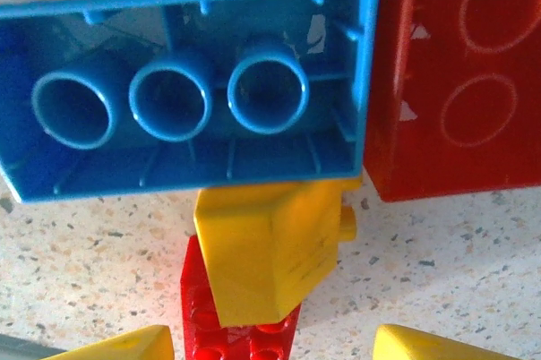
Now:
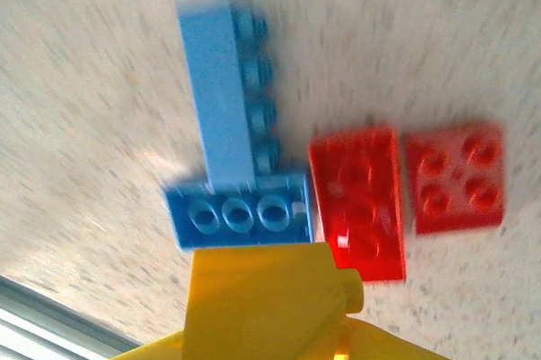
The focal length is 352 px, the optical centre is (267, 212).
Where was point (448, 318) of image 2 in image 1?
[515, 241]
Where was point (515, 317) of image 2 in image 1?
out of view
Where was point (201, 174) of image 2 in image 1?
out of view
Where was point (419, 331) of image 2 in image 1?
[464, 264]
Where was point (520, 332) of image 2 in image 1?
out of view
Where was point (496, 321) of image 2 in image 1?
out of view
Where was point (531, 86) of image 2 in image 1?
out of view
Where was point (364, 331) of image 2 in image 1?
on the gripper
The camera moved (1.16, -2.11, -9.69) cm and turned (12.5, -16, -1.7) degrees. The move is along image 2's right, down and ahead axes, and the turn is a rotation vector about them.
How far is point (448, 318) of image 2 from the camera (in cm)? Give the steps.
In image 1: (515, 241)
Lens distortion: small
With the camera's turn undone = (515, 241) rotated by (-12.5, 16, 1.7) degrees = (724, 356)
Shift in x = 724 - 448 = 276 px
Pixels from centre = 724 - 267 = 457 px
Depth = (focal length * move right - pixels from centre * move ahead) / shift = (352 * 1.16 - 457 * (-9.69)) / 276 = (408.32 - (-4428.33)) / 276 = 4836.65 / 276 = 17.5 cm
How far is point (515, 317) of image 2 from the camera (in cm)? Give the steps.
In image 1: out of view, so can't triangulate
Estimated depth ≈ 16.7 cm
